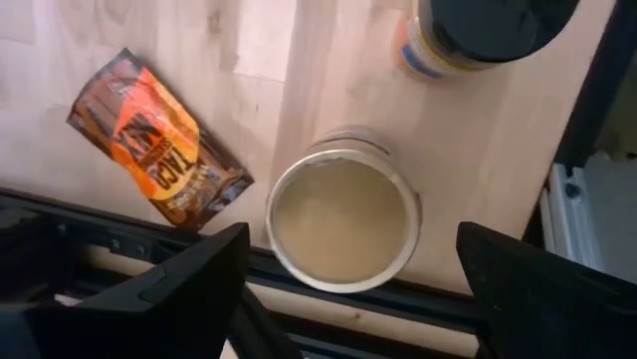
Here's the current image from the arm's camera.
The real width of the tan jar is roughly 0.06 m.
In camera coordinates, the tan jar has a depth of 0.12 m.
